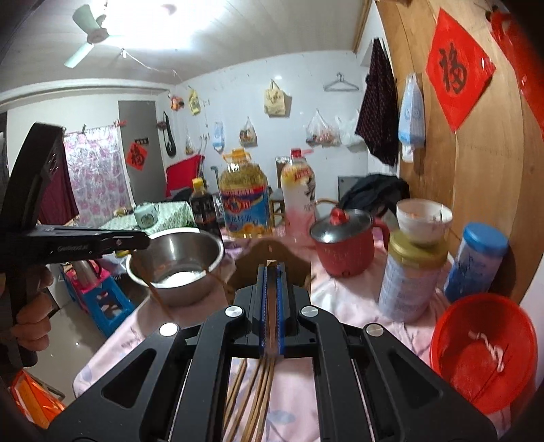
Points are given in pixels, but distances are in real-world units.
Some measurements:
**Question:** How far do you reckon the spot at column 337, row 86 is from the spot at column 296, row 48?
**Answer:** 2.3 feet

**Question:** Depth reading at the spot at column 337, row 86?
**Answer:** 6.7 feet

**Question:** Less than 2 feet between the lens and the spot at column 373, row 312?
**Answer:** yes

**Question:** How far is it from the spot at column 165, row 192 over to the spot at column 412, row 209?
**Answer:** 11.0 feet

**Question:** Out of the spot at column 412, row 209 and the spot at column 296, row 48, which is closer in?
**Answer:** the spot at column 412, row 209

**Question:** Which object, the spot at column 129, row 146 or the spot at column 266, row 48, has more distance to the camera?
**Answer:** the spot at column 129, row 146

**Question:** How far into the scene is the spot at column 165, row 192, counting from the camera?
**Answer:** 9.9 feet

